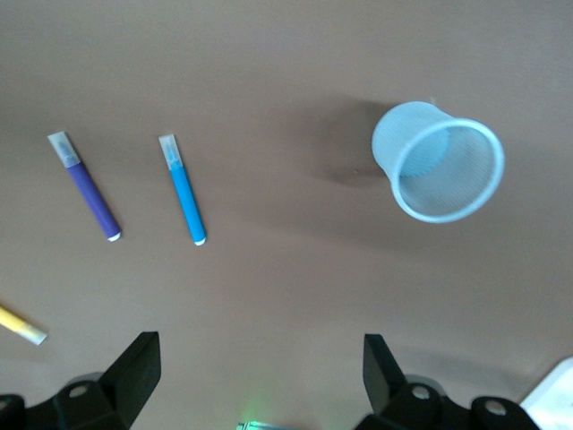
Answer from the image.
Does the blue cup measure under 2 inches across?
No

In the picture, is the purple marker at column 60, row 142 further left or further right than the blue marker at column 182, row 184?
Left

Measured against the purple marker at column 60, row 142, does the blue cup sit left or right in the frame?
Right

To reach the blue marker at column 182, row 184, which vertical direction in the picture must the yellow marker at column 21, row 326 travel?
Up

